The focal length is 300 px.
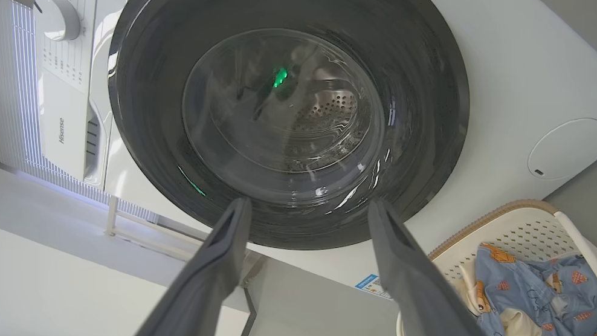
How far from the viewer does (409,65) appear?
31.8 centimetres

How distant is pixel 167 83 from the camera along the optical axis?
0.376 metres

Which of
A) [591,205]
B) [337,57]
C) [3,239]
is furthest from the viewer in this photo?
[3,239]

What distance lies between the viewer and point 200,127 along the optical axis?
1.502ft

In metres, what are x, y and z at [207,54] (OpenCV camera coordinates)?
(-0.111, -0.140, 0.359)

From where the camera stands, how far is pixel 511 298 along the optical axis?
384 millimetres

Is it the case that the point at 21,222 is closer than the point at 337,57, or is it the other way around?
the point at 337,57

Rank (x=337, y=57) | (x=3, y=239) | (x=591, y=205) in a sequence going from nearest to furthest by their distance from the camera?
(x=337, y=57) → (x=591, y=205) → (x=3, y=239)

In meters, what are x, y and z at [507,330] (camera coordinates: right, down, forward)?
(0.260, 0.202, 0.366)

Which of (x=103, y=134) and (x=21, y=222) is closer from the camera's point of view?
(x=103, y=134)

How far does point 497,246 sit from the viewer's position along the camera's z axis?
0.445 m

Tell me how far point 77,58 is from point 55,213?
5.341ft

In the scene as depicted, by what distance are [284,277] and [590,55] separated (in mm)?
1391

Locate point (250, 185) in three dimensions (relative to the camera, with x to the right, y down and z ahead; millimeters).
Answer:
(-84, 30, 527)

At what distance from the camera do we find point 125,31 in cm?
32.0

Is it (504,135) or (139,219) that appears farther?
(139,219)

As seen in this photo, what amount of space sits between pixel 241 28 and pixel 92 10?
20.7cm

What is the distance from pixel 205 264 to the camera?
77mm

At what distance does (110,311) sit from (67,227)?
50.0 cm

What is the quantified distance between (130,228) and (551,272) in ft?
6.106

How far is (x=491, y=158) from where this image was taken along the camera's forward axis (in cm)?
42.8

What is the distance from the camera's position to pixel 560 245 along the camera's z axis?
402 mm

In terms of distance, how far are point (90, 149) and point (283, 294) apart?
112.9 cm
